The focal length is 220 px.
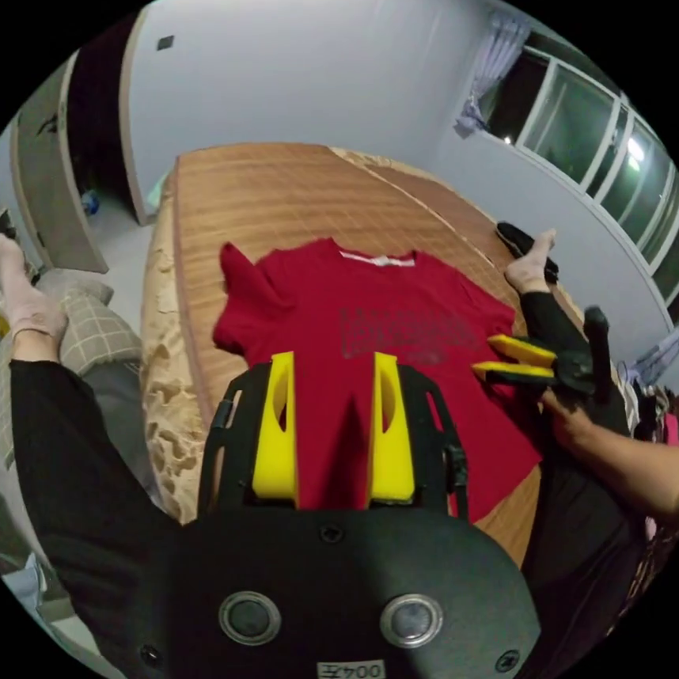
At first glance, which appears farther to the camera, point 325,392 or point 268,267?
point 268,267

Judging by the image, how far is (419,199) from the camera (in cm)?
82.0

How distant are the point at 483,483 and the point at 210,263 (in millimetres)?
516

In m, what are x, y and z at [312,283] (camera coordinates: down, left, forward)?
(-0.086, 0.040, 0.336)

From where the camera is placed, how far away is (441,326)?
36.4 cm

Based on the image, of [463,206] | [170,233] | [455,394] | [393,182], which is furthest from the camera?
[463,206]

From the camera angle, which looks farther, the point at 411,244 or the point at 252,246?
the point at 411,244

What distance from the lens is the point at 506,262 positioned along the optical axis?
717mm

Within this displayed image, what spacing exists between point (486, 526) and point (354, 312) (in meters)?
0.359

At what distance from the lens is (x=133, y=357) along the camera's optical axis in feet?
0.966

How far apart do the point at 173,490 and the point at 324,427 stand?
177 mm

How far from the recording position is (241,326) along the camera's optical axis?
24.6 centimetres

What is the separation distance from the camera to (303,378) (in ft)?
0.802

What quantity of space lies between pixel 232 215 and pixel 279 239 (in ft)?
0.473

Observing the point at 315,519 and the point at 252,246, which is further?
the point at 252,246

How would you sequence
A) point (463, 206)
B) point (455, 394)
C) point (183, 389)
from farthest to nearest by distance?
point (463, 206), point (455, 394), point (183, 389)

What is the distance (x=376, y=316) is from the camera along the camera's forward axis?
33.5cm

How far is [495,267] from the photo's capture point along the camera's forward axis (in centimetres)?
62.4

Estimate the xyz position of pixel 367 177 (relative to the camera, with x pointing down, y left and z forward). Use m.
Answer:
(-0.701, -0.125, 0.827)

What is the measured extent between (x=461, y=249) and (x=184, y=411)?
769 mm

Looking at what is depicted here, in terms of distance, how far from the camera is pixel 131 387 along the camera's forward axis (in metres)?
0.337

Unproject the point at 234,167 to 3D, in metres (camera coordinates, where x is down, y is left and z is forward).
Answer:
(-0.643, 0.374, 0.632)

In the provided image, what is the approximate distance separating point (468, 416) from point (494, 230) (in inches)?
47.06
